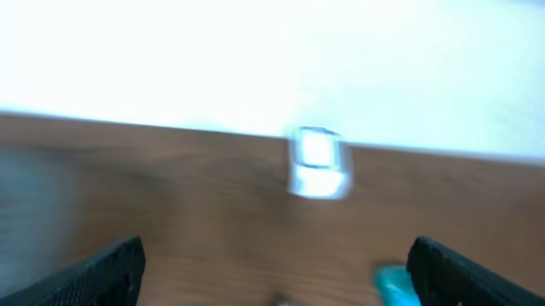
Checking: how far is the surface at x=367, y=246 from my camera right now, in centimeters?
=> 49.5 centimeters
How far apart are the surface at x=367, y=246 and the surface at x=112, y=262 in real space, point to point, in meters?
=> 0.486 meters
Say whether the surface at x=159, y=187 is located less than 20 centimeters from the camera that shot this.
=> No
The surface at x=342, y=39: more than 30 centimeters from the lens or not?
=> Yes
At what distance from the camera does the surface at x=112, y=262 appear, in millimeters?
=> 80 millimeters
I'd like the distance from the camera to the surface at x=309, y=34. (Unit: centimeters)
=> 45.3 centimeters
